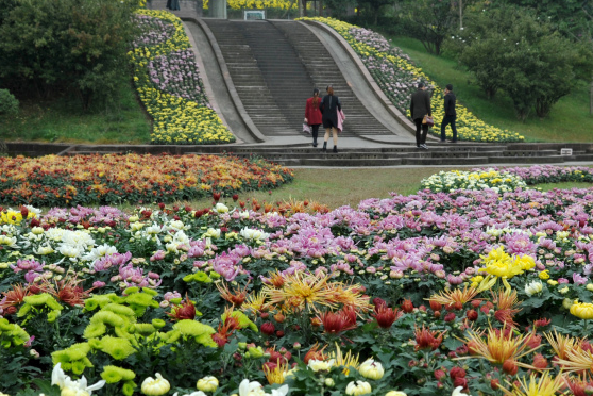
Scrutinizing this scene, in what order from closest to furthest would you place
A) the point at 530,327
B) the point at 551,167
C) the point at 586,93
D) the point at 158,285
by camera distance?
the point at 530,327, the point at 158,285, the point at 551,167, the point at 586,93

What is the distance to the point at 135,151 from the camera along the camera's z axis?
13751 millimetres

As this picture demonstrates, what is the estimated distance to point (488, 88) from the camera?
20656 mm

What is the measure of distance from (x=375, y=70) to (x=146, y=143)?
9553 mm

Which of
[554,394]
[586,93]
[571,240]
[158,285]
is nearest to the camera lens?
[554,394]

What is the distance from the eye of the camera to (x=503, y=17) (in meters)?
21.6

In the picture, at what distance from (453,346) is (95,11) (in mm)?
15819

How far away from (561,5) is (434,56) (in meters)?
5.14

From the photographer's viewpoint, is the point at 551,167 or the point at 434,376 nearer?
the point at 434,376

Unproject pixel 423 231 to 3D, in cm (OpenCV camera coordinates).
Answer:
(91, 24, 463)

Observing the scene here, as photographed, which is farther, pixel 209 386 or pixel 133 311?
pixel 133 311

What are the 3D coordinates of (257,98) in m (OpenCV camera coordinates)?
(-1.06, -2.81, 19.29)

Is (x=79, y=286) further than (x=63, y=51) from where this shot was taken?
No

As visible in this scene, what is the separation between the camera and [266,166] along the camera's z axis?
1070cm

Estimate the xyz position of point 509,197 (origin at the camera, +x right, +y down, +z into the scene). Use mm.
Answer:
(2234, -10, 6683)

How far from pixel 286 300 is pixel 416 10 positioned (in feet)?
88.7

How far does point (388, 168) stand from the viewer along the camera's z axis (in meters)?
12.4

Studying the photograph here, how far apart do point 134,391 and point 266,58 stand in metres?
20.8

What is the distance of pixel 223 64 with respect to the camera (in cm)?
2104

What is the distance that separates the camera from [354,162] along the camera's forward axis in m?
13.1

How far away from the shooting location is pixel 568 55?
749 inches

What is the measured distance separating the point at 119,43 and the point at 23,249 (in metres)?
14.0

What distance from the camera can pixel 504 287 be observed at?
271cm
